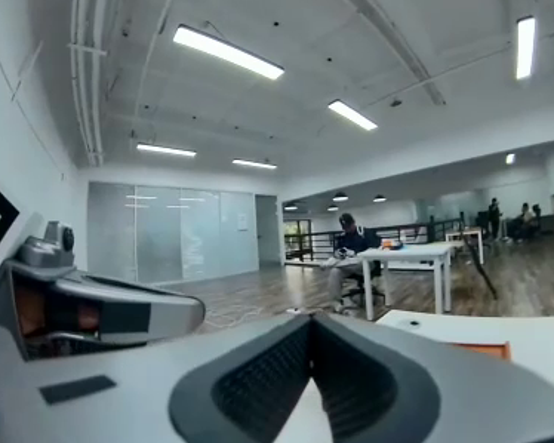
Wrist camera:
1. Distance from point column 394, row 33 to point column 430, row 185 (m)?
4.192
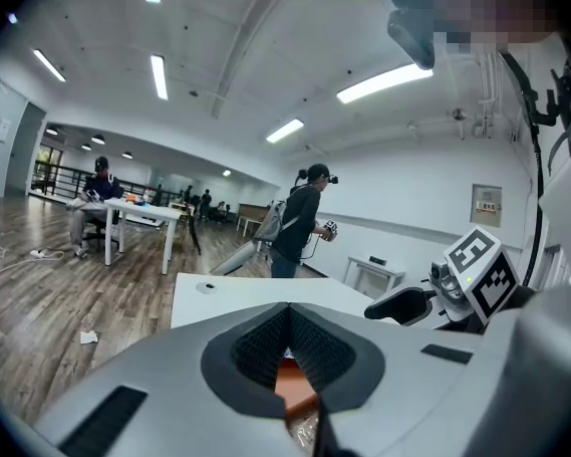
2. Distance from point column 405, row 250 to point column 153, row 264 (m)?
3.688
